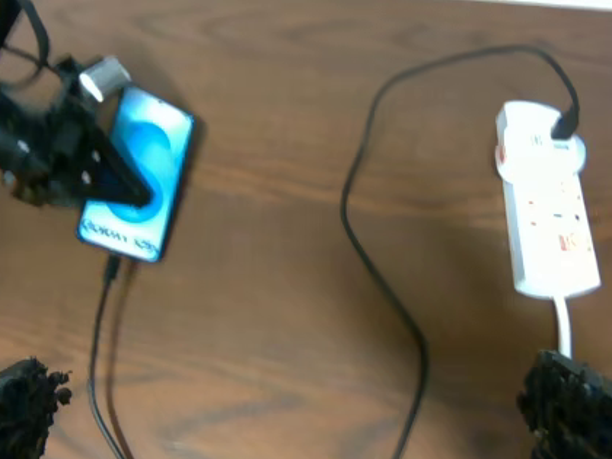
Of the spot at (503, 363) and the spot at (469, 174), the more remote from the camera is the spot at (469, 174).
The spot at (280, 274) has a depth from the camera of 0.426m.
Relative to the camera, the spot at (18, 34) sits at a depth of 0.584m.
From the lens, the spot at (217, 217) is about 0.454m away.
